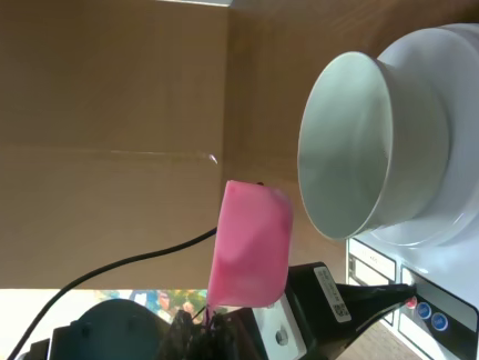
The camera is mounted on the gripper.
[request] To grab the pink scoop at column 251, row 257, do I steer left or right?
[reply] right
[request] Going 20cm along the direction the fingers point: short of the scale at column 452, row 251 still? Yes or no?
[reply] No.
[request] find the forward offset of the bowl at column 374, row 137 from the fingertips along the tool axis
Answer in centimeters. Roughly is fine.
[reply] 19
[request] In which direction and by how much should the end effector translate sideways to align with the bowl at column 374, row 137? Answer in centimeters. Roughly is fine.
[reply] right by 12
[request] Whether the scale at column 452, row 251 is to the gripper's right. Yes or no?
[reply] Yes.
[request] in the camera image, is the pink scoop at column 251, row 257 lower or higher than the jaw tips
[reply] Higher.
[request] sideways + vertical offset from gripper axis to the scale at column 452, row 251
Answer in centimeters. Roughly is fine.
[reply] right by 14 and down by 5
